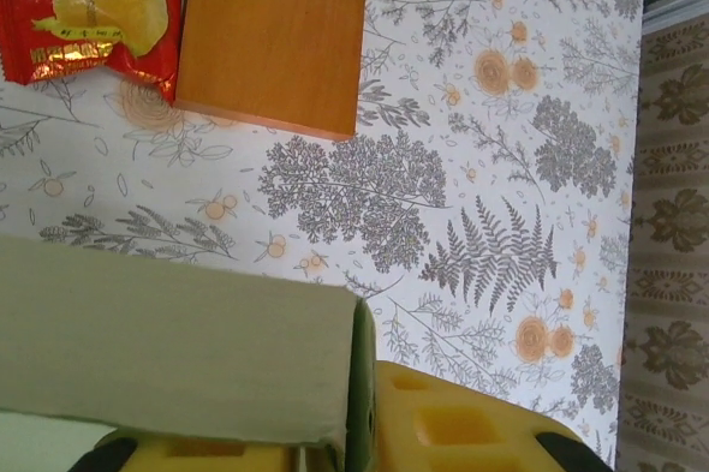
Q: What's the z-distance of the wooden board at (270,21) from the camera? Give it in cm. No need to be exact. Reply in plain English.
A: Roughly 30 cm from the viewpoint.
Q: Could you estimate how far the red chip bag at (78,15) is from the fingertips of the gripper? Give it in cm. No need to be exact. Reply in plain English.
A: That's about 25 cm.
Q: Which way and how far, horizontally and vertically, to line the fingers up with the wooden board? Give it in cm. No need to be exact. Reply in plain English.
A: Move the gripper 4 cm left and 5 cm up.
